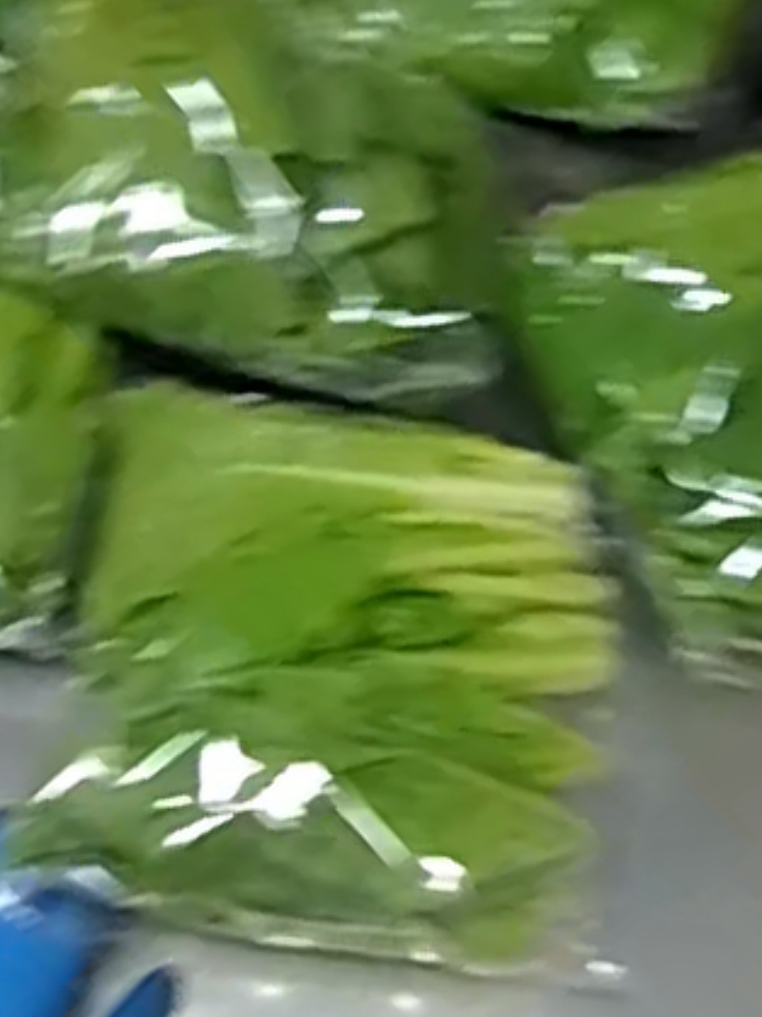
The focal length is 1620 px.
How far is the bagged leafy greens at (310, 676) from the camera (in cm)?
53.6
